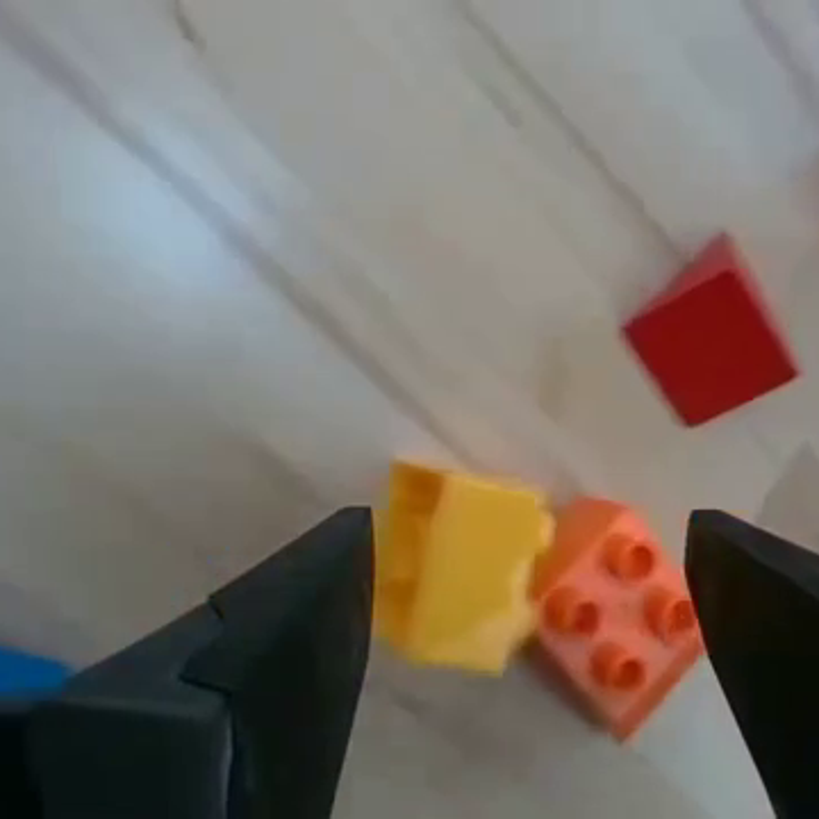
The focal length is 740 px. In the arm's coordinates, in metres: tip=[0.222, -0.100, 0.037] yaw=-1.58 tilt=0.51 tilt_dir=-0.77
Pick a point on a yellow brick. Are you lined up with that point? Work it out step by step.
Yellow brick: at (456, 563)
Where the gripper would land: (506, 524)
Gap right in the picture ≈ -0.008 m
Gap up in the picture ≈ -0.006 m
Picture right, in the arm's axes = (cos(yaw), sin(yaw)) = (cos(-1.58), sin(-1.58)) = (-0.009, -1.000)
Picture up, in the arm's axes = (-sin(yaw), cos(yaw)) = (1.000, -0.009)
Move = gap right * picture right + gap up * picture up = -0.008 * (-0.009, -1.000) + (-0.006) * (1.000, -0.009) = (-0.006, 0.008) m
Target = tip + move = (0.222, -0.100) + (-0.006, 0.008) = (0.216, -0.092) m
Length of the move = sqrt((-0.006)^2 + 0.008^2) = 0.010 m
Lined up (within 0.02 m)? 0.010 < 0.02, so yes
